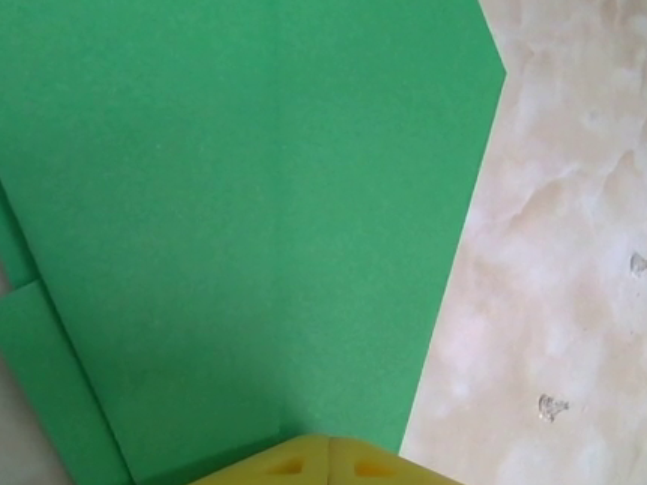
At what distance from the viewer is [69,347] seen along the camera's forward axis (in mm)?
73

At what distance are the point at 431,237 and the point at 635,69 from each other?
93 mm

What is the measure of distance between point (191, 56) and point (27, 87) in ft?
0.074

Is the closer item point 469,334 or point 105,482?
point 105,482

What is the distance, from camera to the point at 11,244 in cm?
7.0

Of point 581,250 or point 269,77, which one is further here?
point 581,250

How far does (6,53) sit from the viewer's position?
0.069 meters

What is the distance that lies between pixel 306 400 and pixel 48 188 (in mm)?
49

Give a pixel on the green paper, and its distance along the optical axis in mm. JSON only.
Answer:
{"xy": [228, 144], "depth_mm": 86}

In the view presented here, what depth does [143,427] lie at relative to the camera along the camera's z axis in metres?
0.077

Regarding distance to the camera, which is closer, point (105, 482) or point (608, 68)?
point (105, 482)

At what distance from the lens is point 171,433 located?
0.262ft

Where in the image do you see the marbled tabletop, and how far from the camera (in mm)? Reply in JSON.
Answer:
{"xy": [634, 189], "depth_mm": 159}

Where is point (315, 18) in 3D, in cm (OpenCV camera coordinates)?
(-0.1, -3.6, 9.6)

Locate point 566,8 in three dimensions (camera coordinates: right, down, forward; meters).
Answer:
(0.058, -0.056, 0.141)

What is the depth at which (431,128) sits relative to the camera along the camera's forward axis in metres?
0.112

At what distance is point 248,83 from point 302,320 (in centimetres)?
3.7

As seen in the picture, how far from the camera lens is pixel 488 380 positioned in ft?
0.402

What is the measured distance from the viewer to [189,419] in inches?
3.21
